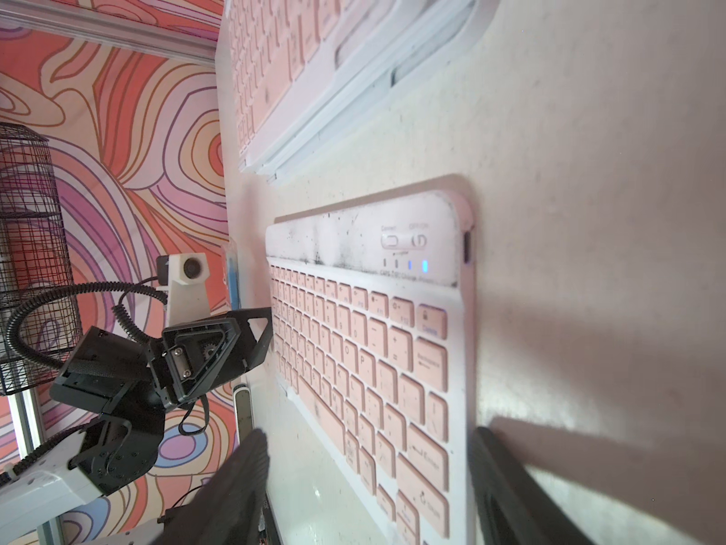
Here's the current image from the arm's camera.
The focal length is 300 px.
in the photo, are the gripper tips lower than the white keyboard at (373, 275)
yes
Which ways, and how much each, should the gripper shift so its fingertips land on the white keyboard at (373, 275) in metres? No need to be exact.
0.00 m right, then 0.02 m up, then 0.06 m forward
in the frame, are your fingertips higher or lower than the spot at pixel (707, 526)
higher
